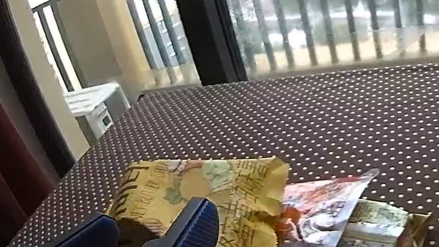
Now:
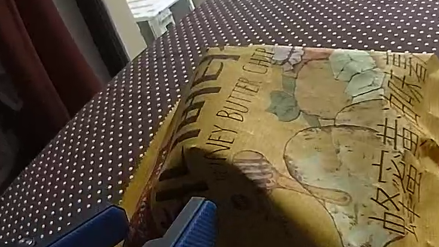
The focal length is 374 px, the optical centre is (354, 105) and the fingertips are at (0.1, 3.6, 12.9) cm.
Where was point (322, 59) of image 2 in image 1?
[197, 167]
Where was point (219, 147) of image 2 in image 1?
[136, 216]
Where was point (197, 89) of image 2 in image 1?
[124, 187]
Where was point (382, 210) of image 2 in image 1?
out of view
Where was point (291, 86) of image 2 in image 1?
[178, 184]
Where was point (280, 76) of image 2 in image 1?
[172, 178]
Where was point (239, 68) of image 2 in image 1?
[148, 174]
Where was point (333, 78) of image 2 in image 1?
[203, 178]
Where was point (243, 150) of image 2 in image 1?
[149, 218]
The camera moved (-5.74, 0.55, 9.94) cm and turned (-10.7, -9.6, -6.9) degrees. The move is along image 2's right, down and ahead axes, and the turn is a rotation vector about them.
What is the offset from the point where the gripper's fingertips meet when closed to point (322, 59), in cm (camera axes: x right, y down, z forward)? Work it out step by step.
Match in image 1: (197, 167)
Lens distortion: too large to triangulate
Depth ≈ 16.6 cm
Right of the camera = (x − centre x) × depth ÷ focal length = (322 − 354) × 16.6 ÷ 374 = -1.4 cm
Down from the camera = (y − centre y) × depth ÷ focal length = (59 − 105) × 16.6 ÷ 374 = -2.0 cm
From the fingertips = (right, down, depth) − fingertips = (-1.4, -2.0, 16.6) − (0.1, 3.6, 12.9) = (-1.5, -5.6, 3.7) cm
Between the fingers? no
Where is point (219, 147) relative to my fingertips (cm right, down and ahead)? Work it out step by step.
Match in image 1: (136, 216)
Lens distortion: too large to triangulate
Depth ≈ 11.7 cm
Right of the camera ≈ -4.5 cm
Down from the camera ≈ 1.4 cm
From the fingertips = (right, down, depth) − fingertips = (-4.5, 1.4, 11.7) − (0.1, 3.6, 12.9) = (-4.6, -2.2, -1.2) cm
Between the fingers? no
